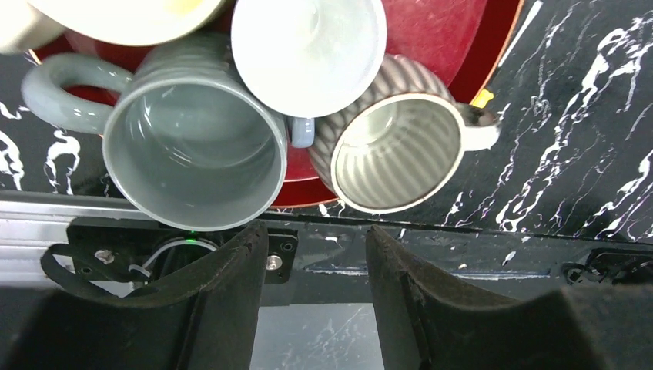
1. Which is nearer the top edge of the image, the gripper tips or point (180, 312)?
the gripper tips
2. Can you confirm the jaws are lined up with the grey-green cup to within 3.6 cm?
no
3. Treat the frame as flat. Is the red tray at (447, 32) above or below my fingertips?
above
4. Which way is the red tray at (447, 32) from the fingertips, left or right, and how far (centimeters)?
9.5 right
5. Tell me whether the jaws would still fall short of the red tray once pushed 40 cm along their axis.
no
